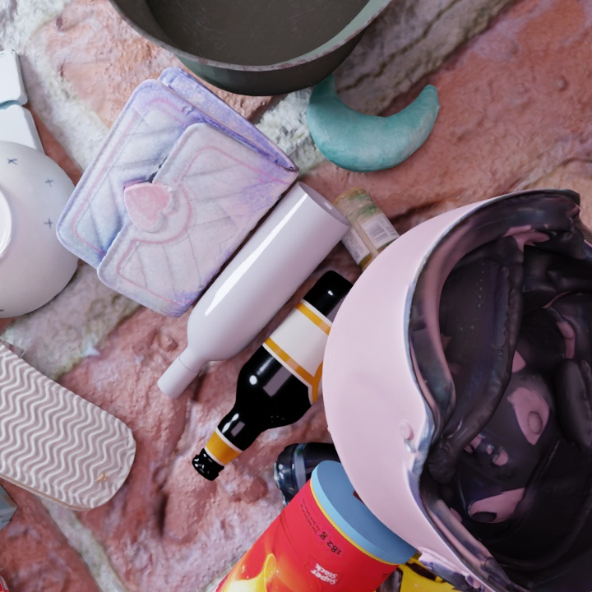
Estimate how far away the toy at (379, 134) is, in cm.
60.5
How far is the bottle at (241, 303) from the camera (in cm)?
58.1
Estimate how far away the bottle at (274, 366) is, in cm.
57.3
